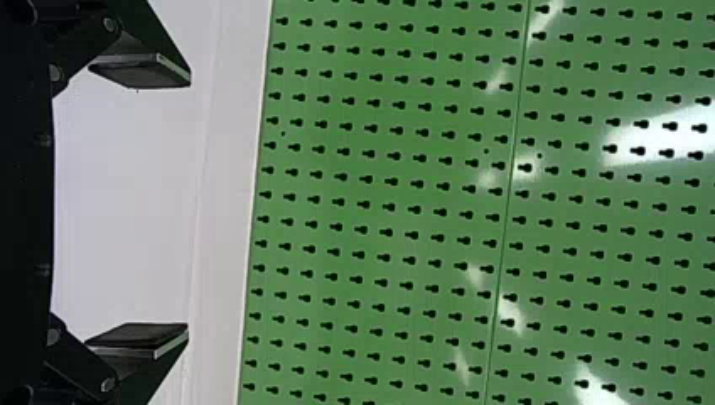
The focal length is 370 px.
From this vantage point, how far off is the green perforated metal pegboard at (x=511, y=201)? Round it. 0.69 m.
